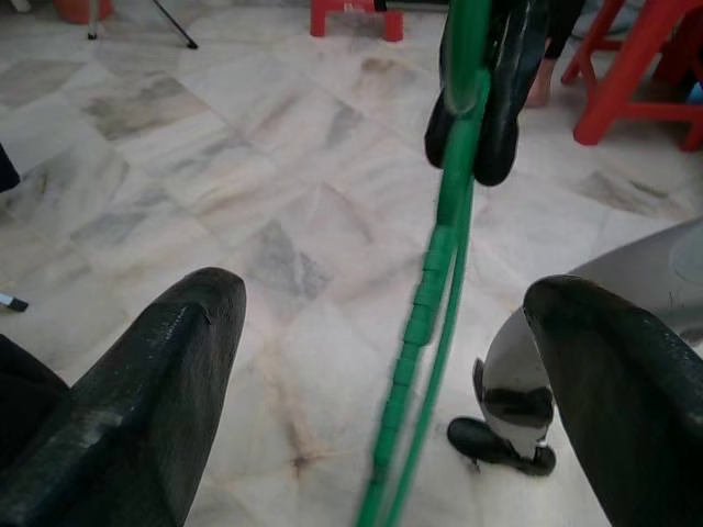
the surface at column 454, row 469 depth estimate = 83.1 centimetres.
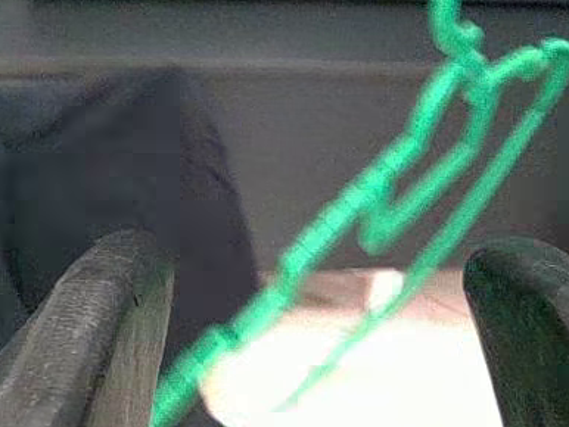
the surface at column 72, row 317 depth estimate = 6.7 centimetres.
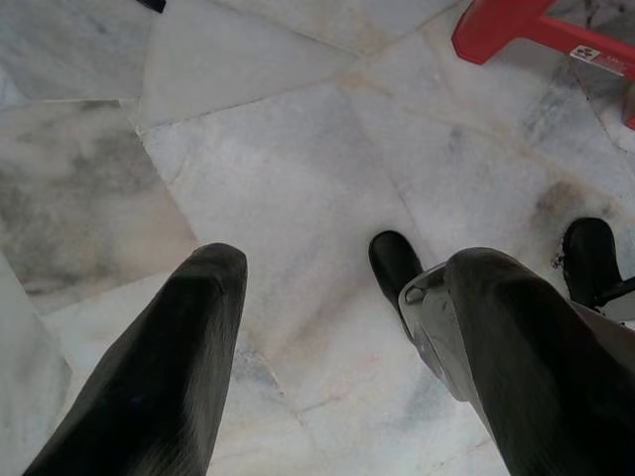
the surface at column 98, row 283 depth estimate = 68.2 centimetres.
